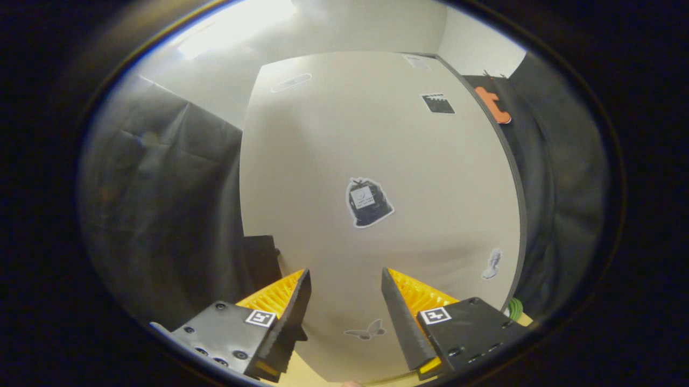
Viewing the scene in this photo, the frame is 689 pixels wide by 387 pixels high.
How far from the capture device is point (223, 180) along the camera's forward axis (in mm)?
683

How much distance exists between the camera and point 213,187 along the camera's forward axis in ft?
2.032

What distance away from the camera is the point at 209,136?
0.577m

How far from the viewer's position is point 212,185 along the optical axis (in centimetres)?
61.7

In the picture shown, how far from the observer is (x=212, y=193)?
0.611m

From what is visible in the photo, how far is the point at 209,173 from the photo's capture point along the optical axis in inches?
23.75
